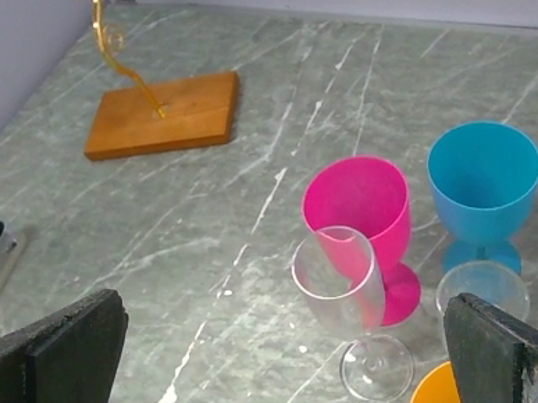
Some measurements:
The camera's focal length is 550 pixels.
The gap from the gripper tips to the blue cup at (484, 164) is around 35.4 cm.
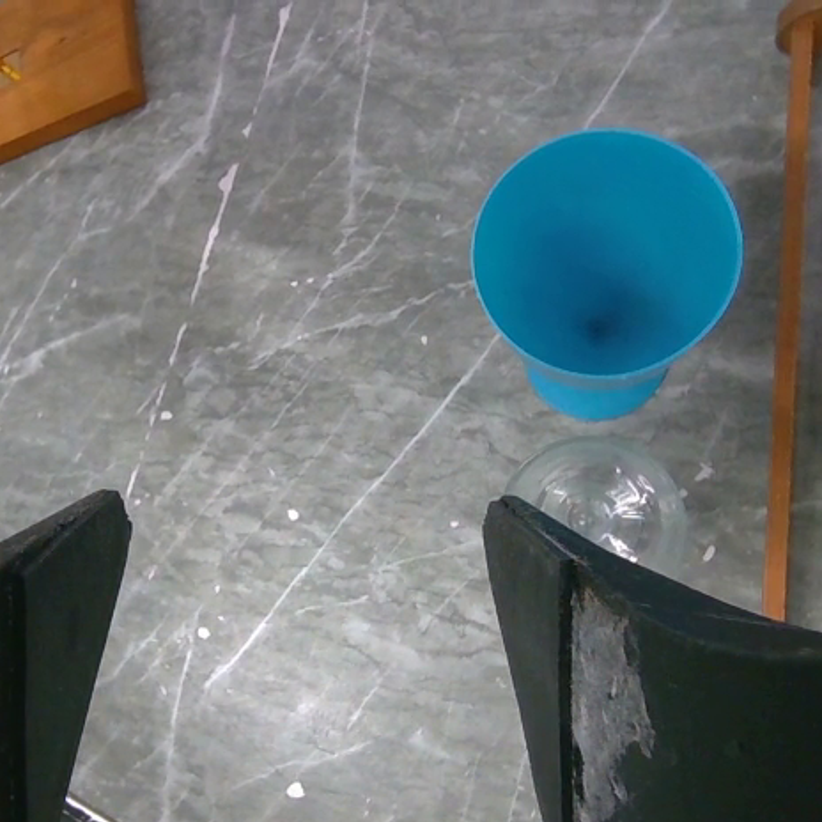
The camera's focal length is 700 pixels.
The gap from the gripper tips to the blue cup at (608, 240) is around 20.2 cm.
